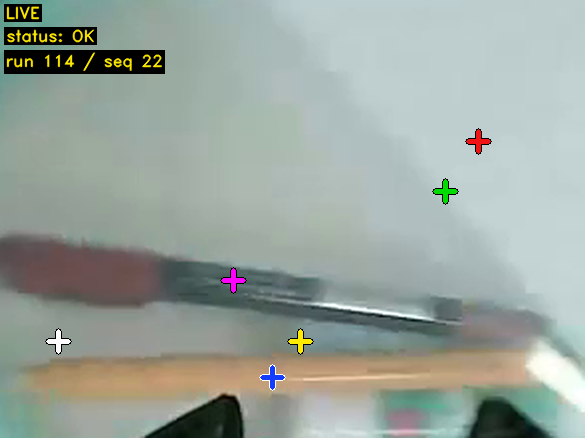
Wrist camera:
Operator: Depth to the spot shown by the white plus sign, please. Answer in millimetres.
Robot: 241 millimeters or so.
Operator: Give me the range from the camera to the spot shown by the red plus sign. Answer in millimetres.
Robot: 277 millimeters or so.
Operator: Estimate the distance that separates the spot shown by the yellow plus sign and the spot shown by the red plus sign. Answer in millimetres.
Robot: roughly 82 millimeters
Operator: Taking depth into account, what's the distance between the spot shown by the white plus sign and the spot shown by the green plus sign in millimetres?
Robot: About 121 millimeters, straight-line.
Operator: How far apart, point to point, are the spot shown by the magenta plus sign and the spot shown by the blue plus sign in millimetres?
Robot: Close to 30 millimeters.
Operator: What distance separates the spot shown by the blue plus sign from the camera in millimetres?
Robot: 249 millimeters or so.
